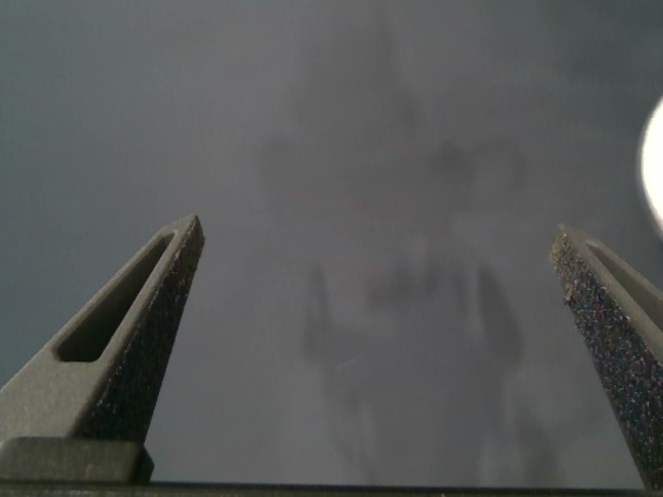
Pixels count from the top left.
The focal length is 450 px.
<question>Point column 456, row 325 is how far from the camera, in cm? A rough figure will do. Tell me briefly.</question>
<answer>Roughly 27 cm from the viewpoint.</answer>
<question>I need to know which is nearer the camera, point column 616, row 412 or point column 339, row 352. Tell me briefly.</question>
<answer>Looks like point column 616, row 412.</answer>
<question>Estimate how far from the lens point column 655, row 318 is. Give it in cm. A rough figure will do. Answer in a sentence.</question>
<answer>Its depth is about 9 cm.</answer>
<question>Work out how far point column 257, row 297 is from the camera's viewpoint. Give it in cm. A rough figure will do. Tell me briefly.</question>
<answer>Maybe 30 cm.</answer>
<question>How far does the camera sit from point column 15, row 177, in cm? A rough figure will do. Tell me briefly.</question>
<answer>Estimated at 33 cm.</answer>
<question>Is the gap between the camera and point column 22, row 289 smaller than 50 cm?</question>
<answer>Yes.</answer>
